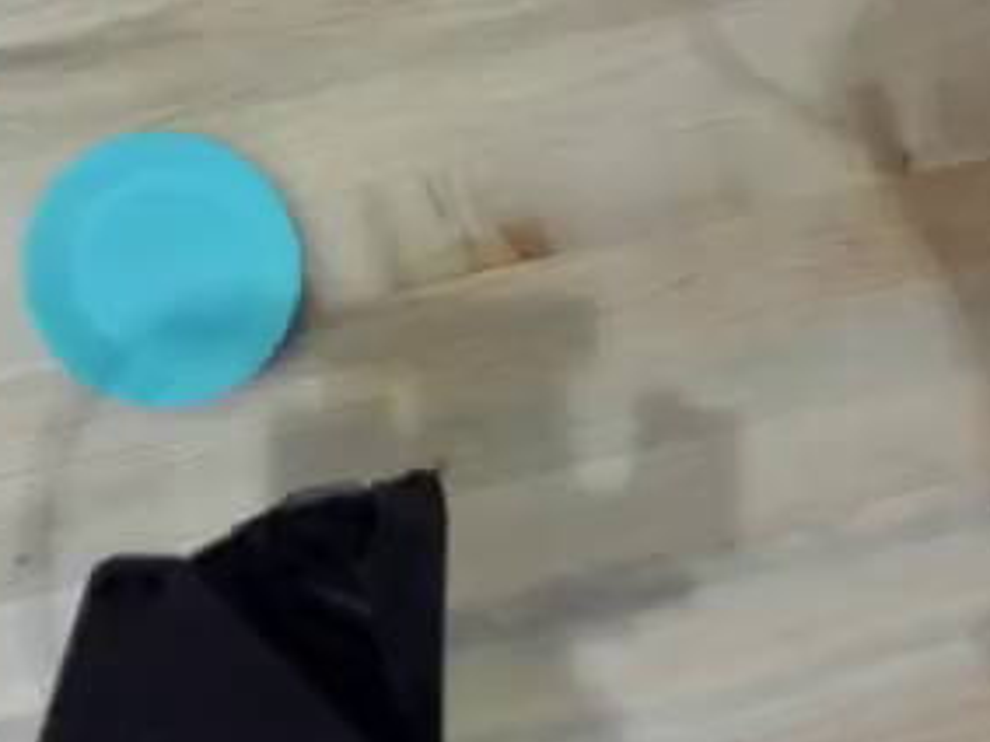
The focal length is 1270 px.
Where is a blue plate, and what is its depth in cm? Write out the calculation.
Location: (162, 239)
Edges: (26, 271), (299, 271)
Apparent size = 299 - 26 = 273 px
Actual size ~ 11.4 cm
Depth = focal length * actual size / apparent size = 1270 * 11.4 / 273 = 53.0 cm
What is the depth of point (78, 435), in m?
0.541
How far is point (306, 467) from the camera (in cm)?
54.7
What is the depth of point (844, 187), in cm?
56.2
